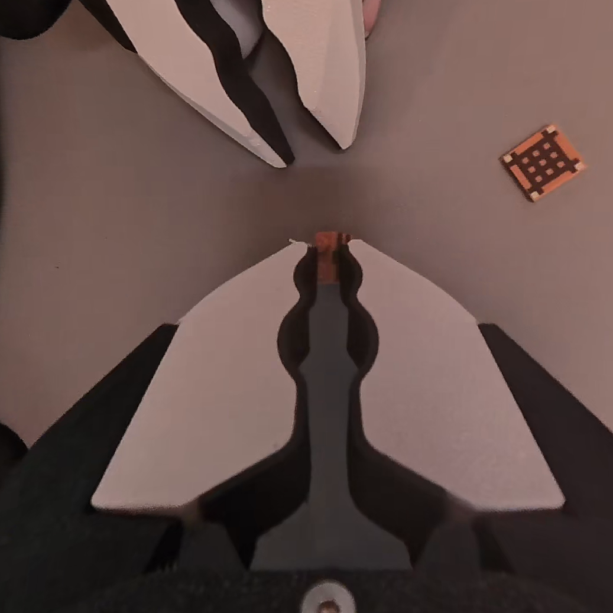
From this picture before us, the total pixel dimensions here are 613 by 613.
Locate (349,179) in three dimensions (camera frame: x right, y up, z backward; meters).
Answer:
(0.015, 0.044, -0.158)

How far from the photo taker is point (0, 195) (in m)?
0.250

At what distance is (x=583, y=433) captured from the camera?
73 millimetres

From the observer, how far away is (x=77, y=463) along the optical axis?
0.072 metres

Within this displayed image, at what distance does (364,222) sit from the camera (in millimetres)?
156

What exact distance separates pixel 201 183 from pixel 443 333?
12.9cm

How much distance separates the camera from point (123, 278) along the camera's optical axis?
20.9 centimetres

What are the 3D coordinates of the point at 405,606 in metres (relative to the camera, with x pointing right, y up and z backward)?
(0.011, -0.031, -0.052)

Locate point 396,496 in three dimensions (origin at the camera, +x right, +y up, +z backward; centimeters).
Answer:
(1.3, -2.7, -7.1)

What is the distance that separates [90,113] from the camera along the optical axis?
21.8 centimetres

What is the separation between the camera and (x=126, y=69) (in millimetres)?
207

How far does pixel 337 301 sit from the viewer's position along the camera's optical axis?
16.1 cm

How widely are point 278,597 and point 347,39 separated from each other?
0.404ft

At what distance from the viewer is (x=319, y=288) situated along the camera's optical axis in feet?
0.539
